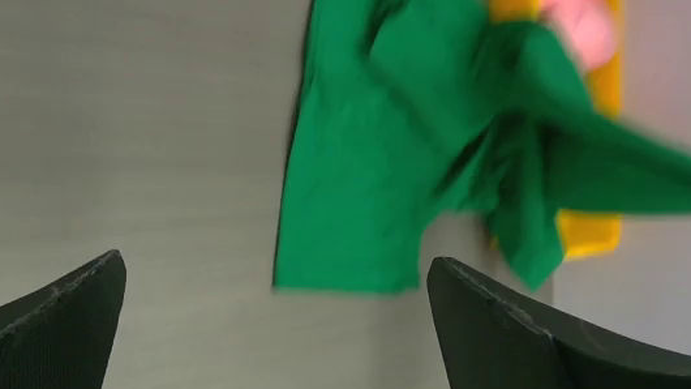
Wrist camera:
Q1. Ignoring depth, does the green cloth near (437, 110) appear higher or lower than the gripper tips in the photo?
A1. higher

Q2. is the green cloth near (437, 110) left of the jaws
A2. no

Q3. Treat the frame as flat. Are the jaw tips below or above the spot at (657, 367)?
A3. above

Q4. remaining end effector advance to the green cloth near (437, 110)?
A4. 13.2in

